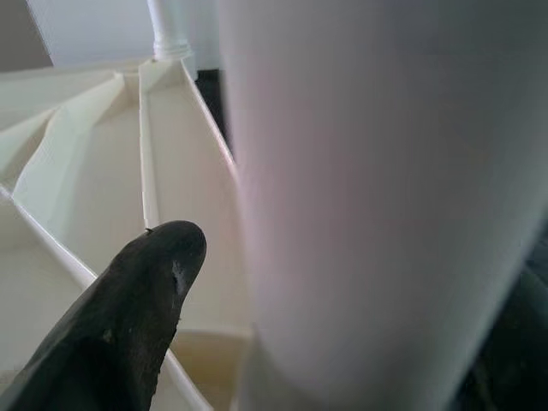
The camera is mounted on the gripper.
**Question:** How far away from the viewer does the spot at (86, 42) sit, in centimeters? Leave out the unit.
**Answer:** 44.5

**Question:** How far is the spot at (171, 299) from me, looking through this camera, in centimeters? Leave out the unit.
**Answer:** 8.1

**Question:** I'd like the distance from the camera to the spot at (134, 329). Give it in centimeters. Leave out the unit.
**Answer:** 6.0

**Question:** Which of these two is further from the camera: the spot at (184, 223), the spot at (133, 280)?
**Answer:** spot at (184, 223)

